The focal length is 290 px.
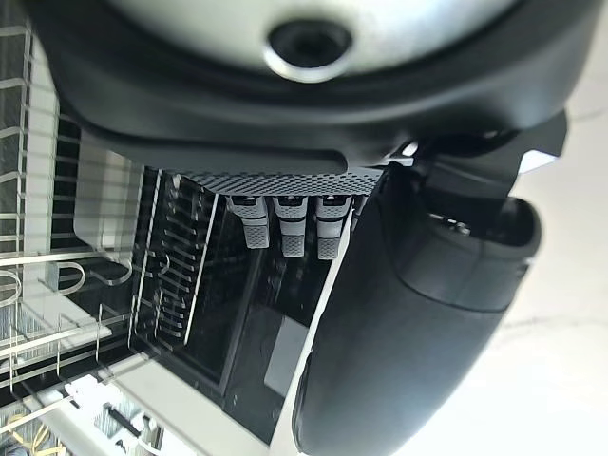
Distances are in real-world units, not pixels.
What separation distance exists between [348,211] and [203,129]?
11.0 centimetres

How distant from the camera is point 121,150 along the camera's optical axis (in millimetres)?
61

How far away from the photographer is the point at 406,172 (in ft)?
0.210

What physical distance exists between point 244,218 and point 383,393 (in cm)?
10.3

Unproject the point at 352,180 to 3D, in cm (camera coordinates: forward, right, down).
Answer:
(10.6, 1.3, -2.2)

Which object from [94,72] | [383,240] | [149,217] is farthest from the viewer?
[149,217]

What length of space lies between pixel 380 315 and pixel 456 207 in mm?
31

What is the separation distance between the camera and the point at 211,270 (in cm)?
45.3

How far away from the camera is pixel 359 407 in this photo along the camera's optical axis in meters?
0.084

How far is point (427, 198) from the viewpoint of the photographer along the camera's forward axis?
6.1 centimetres

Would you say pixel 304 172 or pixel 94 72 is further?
pixel 304 172

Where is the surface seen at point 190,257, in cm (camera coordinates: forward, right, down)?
(46.1, -20.3, 2.9)

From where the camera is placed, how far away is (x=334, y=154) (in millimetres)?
66

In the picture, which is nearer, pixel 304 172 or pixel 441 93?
pixel 441 93

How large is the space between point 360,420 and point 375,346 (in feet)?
0.093

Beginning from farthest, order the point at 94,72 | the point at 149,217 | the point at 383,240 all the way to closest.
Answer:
the point at 149,217 → the point at 383,240 → the point at 94,72

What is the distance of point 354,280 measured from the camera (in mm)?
74

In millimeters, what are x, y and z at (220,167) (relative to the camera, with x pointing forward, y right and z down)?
(72, -24, -18)

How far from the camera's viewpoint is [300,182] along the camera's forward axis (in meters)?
0.111

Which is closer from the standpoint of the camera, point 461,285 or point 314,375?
point 461,285

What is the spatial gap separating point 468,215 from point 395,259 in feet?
0.057

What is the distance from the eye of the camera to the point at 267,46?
1.79 inches
